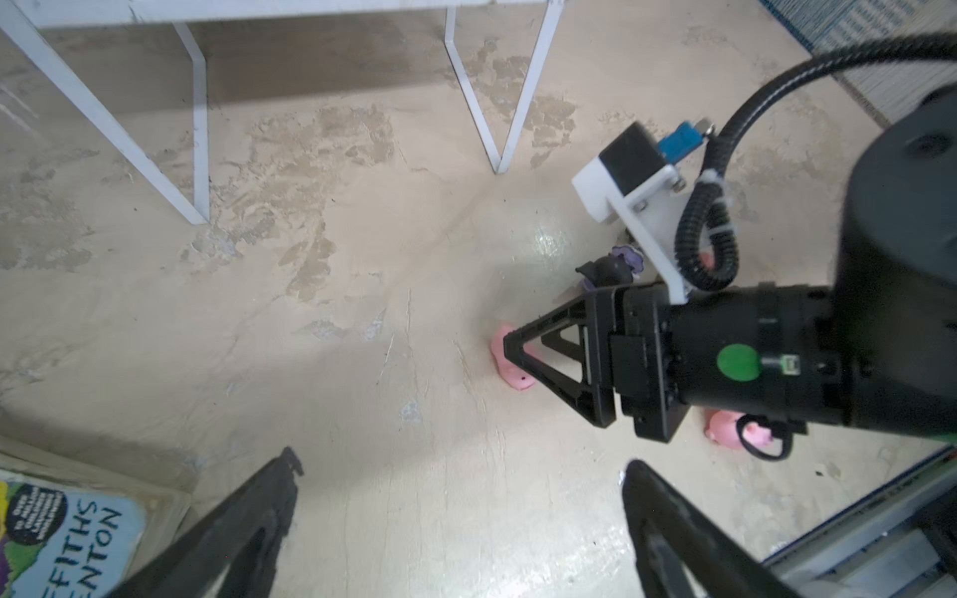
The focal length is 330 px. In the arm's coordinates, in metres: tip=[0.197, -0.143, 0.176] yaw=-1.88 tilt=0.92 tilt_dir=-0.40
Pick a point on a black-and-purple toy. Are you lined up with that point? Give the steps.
Black-and-purple toy: at (611, 267)
Where the gripper would land if lowered vertically: (428, 470)
Error right in the image ≈ 0.152 m
Error up in the image ≈ 0.147 m
Image right, in the arm's axes = (cos(yaw), sin(yaw)) = (cos(-1.88), sin(-1.88)) = (-0.304, -0.953)
Image up, in the arm's axes = (-sin(yaw), cos(yaw)) = (0.953, -0.304)
Move = error right × image right + error up × image up = 0.152 × (-0.304, -0.953) + 0.147 × (0.953, -0.304) = (0.094, -0.190) m
Goal = tip + move = (0.197, -0.143) + (0.094, -0.190) = (0.291, -0.333) m
Length of the move = √(0.094² + (-0.190)²) = 0.212 m
Lined up (within 0.02 m)? 0.212 ≥ 0.02, so no
